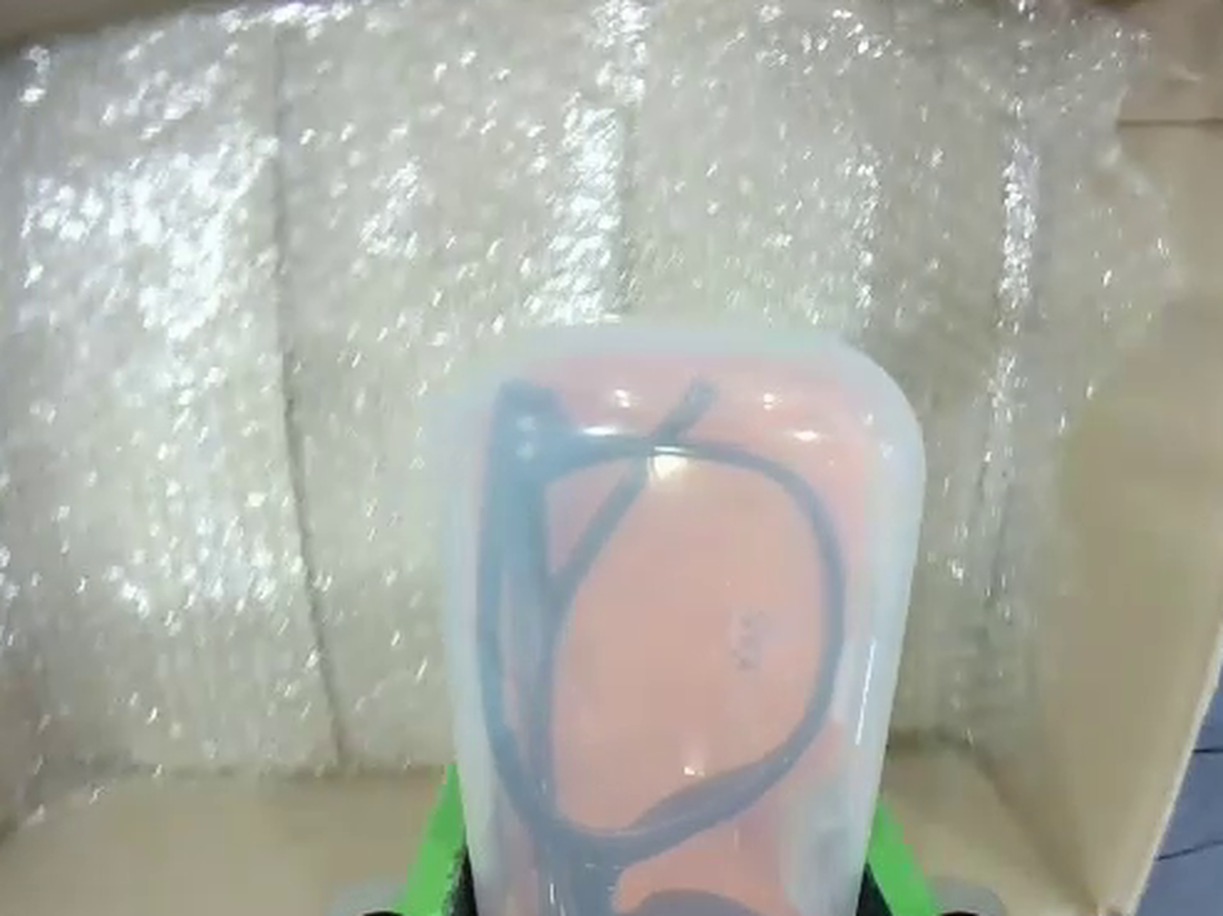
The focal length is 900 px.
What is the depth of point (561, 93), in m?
0.21
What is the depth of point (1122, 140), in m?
0.18
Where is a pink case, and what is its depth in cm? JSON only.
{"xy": [675, 716], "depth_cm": 11.2}
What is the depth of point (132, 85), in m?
0.18
